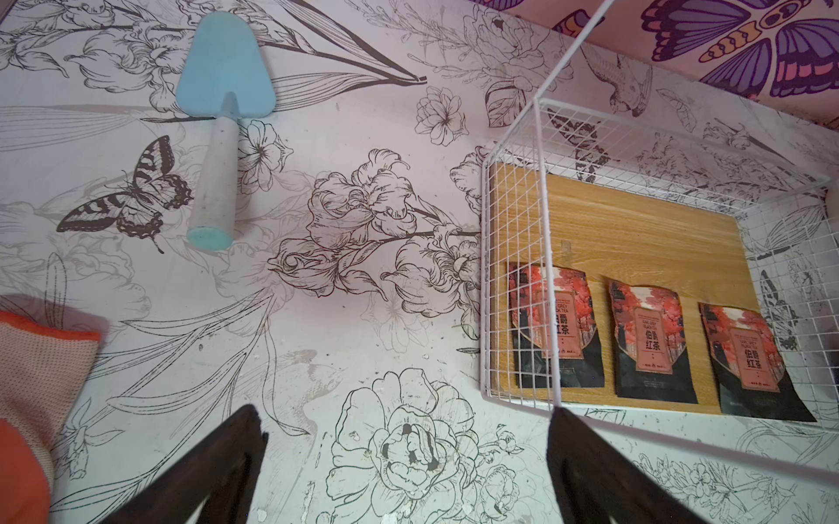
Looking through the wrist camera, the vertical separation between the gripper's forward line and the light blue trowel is 9.5 cm up.
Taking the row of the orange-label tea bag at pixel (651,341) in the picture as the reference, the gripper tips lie below it.
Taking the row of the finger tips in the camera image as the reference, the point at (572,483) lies below it.
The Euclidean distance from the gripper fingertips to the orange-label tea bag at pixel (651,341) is 26.1 cm.
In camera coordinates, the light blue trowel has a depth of 24.1 cm.
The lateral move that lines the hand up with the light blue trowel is 14.8 cm to the left.
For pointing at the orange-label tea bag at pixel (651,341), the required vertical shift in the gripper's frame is down.
